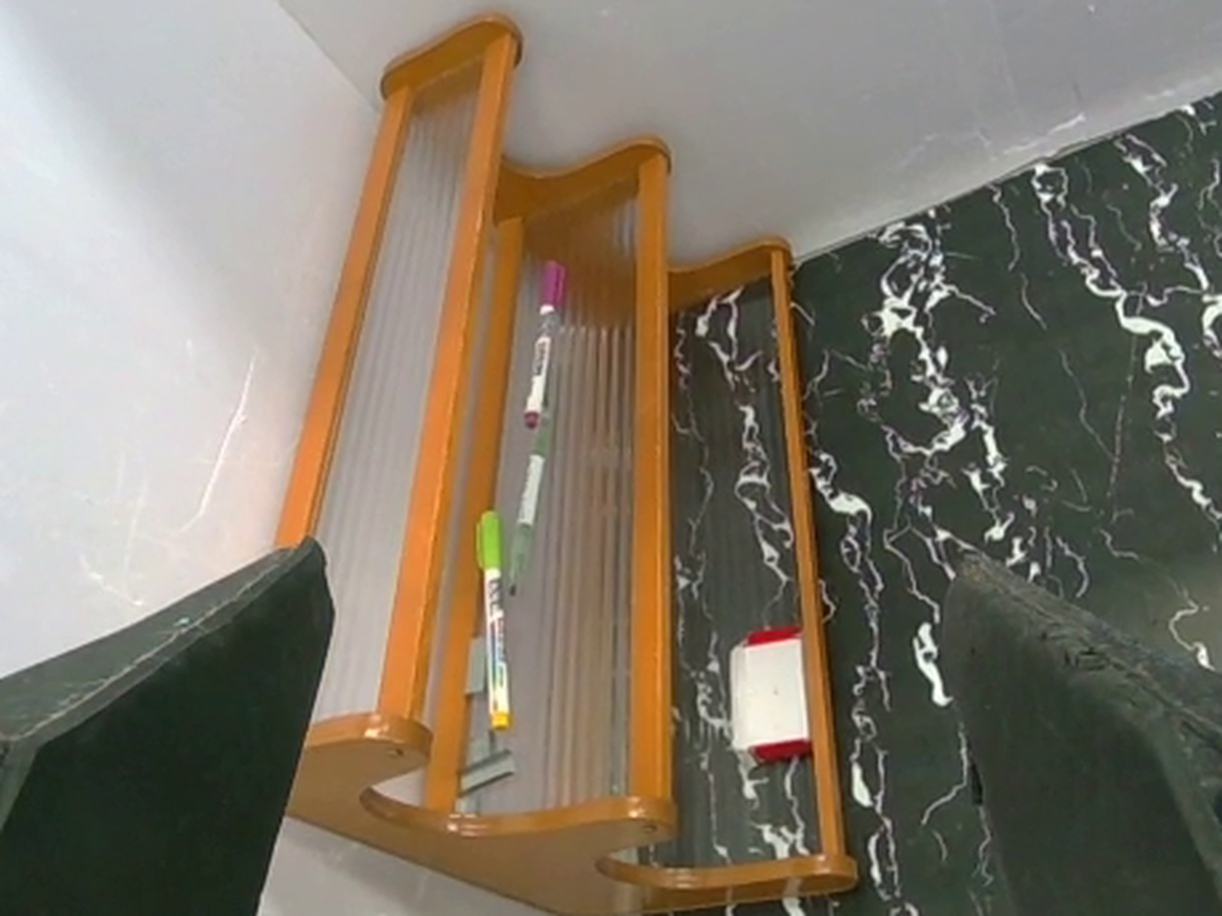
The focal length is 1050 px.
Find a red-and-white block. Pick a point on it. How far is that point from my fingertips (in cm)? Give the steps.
Where the fingertips would meet: at (630, 574), depth ≈ 14.9 cm
Red-and-white block: at (765, 672), depth ≈ 64.6 cm
Forward = object depth - fingertip depth = 64.6 - 14.9 = 49.7 cm
Right of the fingertips ≈ 7.7 cm
Down from the fingertips ≈ 12.4 cm
Straight-line distance = √(forward² + right² + down²) = √(49.7² + 7.7² + 12.4²) = 51.8 cm
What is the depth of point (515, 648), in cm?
58.8
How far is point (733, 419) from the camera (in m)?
0.788
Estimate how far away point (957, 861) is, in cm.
55.9
